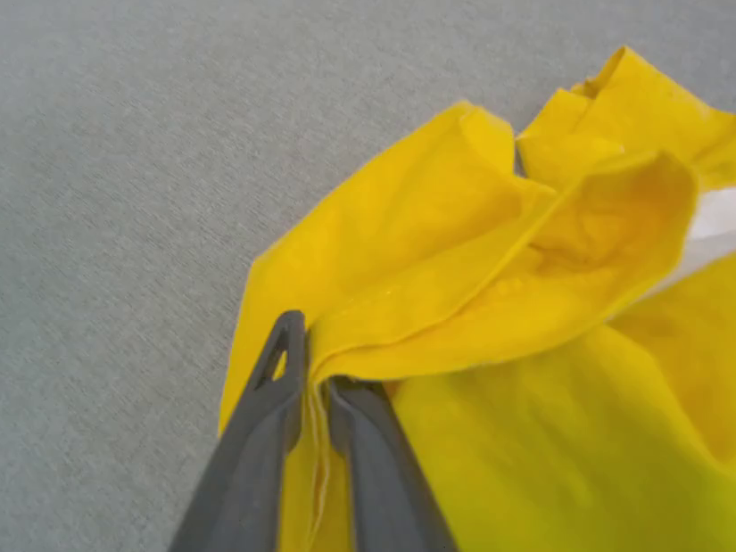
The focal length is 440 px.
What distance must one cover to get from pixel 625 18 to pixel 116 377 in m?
0.30

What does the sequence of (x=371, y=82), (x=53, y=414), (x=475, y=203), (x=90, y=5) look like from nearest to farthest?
(x=475, y=203) → (x=53, y=414) → (x=371, y=82) → (x=90, y=5)

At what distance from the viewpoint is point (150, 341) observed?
0.556 ft

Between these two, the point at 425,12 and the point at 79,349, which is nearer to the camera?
the point at 79,349

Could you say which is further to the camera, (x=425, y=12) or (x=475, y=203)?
(x=425, y=12)

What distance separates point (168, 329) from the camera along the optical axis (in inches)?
6.73

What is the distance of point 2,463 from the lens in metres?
0.16

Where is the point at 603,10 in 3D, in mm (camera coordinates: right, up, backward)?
(120, 137, -244)

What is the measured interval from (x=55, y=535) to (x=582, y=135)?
0.26 m

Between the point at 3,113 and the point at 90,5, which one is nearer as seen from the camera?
the point at 3,113

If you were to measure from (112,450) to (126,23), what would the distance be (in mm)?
261

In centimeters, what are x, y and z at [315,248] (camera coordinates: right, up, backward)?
(-1.7, 0.9, -13.9)

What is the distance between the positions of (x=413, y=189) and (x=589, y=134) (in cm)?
9.2

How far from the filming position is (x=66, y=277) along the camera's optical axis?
7.27 inches

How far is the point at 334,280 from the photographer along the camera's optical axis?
0.13m

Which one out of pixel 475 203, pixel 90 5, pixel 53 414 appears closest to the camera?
pixel 475 203

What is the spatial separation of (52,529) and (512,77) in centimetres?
27.5

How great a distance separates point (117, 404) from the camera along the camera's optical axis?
16.1cm

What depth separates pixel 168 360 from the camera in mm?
166

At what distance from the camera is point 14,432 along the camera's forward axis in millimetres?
160

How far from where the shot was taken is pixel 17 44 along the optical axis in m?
0.27

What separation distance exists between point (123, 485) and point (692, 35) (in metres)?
0.33

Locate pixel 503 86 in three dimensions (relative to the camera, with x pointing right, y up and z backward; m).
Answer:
(0.062, 0.087, -0.216)
